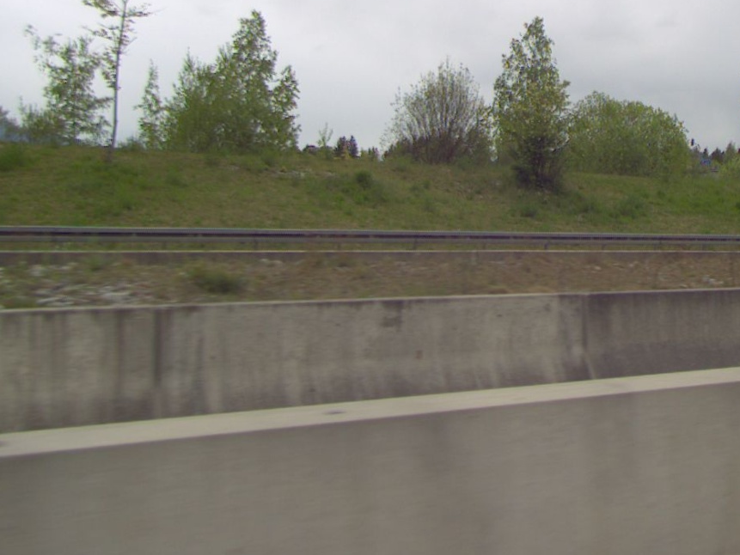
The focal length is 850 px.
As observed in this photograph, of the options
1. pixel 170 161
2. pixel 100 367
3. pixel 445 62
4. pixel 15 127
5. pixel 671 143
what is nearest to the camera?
pixel 100 367

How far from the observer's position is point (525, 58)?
42873 millimetres

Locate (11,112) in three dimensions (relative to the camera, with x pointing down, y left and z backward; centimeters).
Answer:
(-541, 1185, -3056)

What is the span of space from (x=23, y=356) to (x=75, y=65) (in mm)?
30548

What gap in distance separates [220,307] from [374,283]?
1.64 m

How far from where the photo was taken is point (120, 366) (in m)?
5.79

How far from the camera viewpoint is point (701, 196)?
36.7 m

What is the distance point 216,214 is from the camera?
24.9 m

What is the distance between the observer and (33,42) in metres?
33.6

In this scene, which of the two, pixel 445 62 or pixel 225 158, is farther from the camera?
pixel 445 62

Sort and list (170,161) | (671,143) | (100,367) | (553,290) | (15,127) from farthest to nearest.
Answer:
(671,143)
(15,127)
(170,161)
(553,290)
(100,367)

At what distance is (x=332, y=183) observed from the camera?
29122mm

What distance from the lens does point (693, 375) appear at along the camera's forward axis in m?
7.48

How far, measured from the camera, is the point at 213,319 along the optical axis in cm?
604

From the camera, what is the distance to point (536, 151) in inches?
1292

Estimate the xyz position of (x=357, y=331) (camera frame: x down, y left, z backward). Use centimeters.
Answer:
(38, 7, -645)

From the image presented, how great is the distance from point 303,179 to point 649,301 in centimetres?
2252

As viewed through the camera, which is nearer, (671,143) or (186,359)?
(186,359)

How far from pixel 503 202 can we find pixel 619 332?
24.3 meters

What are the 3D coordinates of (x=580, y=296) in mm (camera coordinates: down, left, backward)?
(171, -1844, -7235)

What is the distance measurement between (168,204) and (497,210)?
1127cm

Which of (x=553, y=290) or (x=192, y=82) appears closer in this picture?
(x=553, y=290)

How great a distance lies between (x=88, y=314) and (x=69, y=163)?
22.0 metres
